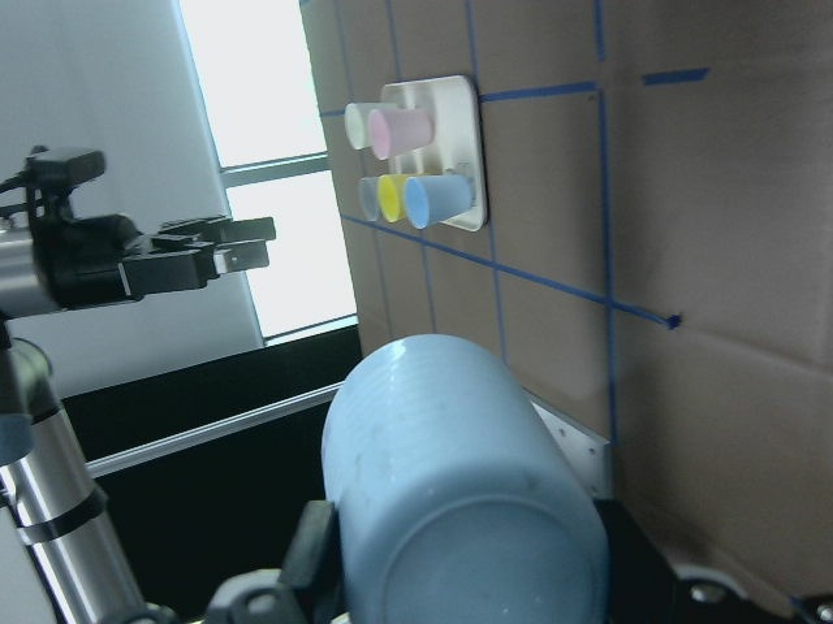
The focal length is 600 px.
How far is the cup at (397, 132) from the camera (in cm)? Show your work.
True size ≈ 10.1 cm
Endpoints: (370, 135), (433, 129)
Size in pixels = √((433 - 370)² + (135 - 129)²) = 63 px
Distance from the camera = focal length × true size / size in pixels = 600 × 10.1 / 63 = 96.2 cm
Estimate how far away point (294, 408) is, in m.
1.57
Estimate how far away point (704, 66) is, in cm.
50.8
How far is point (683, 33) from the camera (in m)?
0.52
